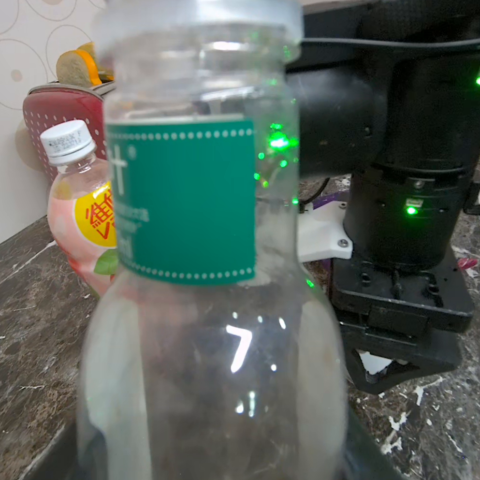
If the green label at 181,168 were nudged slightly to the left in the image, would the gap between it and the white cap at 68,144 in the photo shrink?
yes
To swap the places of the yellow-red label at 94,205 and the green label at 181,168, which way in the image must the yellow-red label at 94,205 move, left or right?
right
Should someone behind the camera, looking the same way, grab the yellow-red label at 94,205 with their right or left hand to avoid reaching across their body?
left
